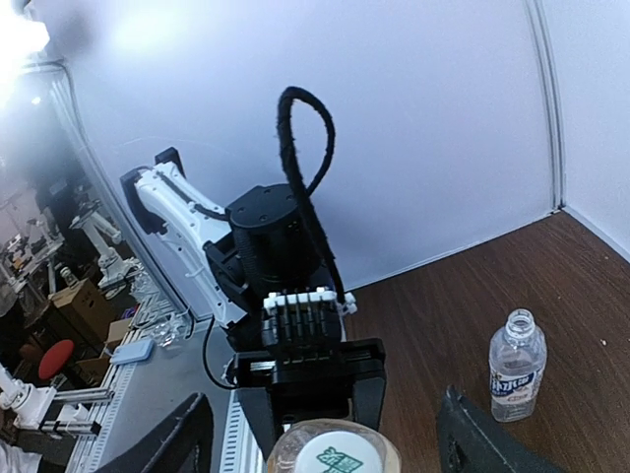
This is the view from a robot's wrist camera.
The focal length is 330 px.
**Which is nearer to the camera, would you say: point [29, 205] or point [406, 427]?**
point [406, 427]

**please estimate depth for point [276, 54]
I need it in cm. Just the number.**
54.7

**Could you estimate how far point [260, 412] is from the camera? I need it in cm. Just the number.**
17.6

**Calculate the distance from point [260, 412] to point [114, 334]. I need it in cm. Just the number.**
182.4

**closer one? point [479, 314] / point [327, 376]**
point [327, 376]

